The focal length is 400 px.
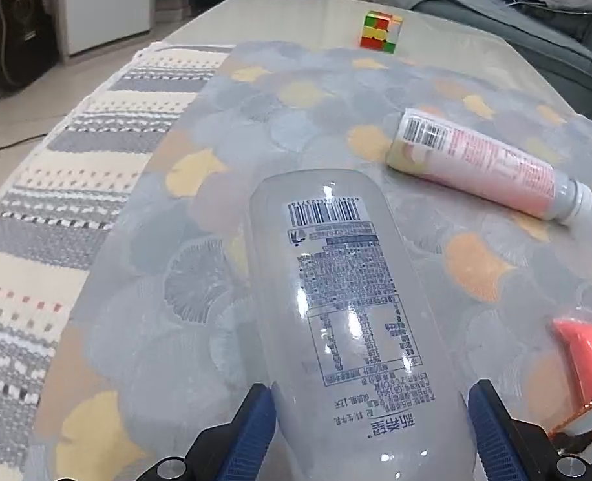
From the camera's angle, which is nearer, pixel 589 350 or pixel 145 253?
pixel 589 350

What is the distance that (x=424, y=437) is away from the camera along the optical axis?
0.291ft

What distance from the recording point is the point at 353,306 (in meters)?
0.110

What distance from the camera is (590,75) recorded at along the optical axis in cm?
96.4

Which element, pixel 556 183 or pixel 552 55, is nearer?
pixel 556 183

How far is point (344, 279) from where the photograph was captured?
0.378ft

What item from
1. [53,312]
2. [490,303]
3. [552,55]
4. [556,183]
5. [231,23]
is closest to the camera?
[53,312]

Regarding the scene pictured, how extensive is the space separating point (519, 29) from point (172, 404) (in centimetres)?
126.1

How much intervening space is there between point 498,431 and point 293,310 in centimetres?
6.4

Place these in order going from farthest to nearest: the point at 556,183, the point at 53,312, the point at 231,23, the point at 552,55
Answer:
the point at 552,55
the point at 231,23
the point at 556,183
the point at 53,312

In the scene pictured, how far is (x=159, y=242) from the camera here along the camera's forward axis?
0.232m

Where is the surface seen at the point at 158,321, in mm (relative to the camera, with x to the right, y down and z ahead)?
(-72, 39, 194)

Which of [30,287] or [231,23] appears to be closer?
[30,287]

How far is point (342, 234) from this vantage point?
12.5 centimetres

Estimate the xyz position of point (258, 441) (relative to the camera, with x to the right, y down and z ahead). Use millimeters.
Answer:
(-12, 53, 96)

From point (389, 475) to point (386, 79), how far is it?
429mm

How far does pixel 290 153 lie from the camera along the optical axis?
305 millimetres

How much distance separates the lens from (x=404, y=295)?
116 mm

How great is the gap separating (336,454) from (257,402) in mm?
26

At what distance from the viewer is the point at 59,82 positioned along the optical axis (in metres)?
1.399

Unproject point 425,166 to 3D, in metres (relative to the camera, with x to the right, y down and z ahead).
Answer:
(0.092, -0.055, 0.274)

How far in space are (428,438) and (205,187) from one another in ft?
0.732

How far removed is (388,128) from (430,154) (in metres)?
0.092
